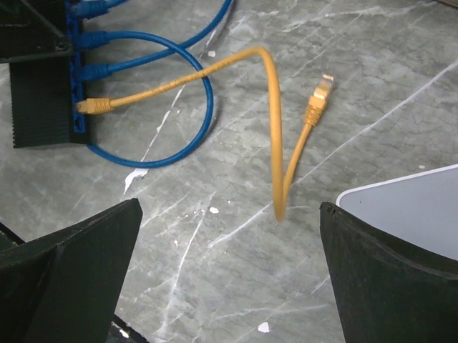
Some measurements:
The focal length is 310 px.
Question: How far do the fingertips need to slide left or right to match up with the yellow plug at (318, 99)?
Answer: right 0.070 metres

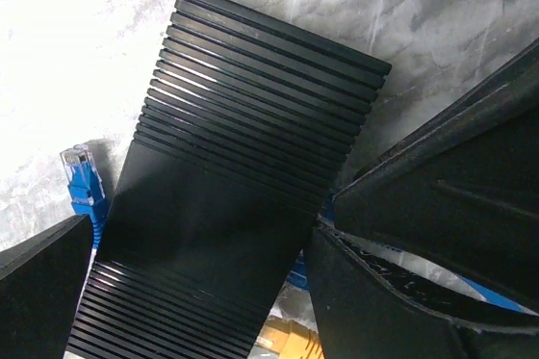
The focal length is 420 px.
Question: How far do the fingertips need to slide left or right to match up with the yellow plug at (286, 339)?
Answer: right 0.034 metres

